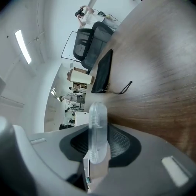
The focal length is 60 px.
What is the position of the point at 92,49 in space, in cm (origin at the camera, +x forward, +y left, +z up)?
(47.7, 5.9, 48.4)

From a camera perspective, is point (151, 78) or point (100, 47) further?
point (100, 47)

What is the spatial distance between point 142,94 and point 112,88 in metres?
0.09

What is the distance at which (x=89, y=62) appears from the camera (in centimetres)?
57.7

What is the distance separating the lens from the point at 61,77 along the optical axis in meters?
4.15

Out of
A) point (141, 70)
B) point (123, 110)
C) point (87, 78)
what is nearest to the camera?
point (141, 70)

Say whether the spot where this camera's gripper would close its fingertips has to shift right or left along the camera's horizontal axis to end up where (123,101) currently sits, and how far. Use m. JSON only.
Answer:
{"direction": "right", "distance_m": 0.055}

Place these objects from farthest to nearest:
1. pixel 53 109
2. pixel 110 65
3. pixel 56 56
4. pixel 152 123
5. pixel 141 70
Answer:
pixel 53 109 > pixel 56 56 > pixel 110 65 > pixel 141 70 > pixel 152 123

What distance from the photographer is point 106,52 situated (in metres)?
0.26

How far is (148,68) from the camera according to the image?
2.73 inches

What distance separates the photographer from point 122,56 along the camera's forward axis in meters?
0.14

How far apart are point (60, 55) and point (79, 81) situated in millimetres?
3403

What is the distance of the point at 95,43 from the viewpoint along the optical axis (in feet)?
1.40

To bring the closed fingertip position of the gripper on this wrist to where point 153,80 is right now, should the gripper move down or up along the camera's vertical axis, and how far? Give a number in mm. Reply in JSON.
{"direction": "up", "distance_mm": 76}

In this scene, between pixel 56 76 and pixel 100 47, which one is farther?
pixel 56 76

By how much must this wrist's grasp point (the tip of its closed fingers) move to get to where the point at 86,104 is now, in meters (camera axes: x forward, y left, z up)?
(0.376, 0.096, -0.006)

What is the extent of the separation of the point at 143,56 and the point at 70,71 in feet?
1.28

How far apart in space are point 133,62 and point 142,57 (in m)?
0.02

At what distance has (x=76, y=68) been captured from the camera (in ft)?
11.12

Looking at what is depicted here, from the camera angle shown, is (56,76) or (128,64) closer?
(128,64)

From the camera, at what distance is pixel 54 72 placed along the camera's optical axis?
2.43 m

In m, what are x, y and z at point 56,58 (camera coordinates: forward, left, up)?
(2.457, 2.315, 2.160)

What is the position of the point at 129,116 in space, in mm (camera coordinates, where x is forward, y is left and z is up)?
(95, -59, -34)

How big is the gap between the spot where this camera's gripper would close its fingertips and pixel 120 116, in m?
0.05

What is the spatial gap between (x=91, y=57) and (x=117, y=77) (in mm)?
547

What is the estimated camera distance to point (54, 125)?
14.134 ft

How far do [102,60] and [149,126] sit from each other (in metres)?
0.30
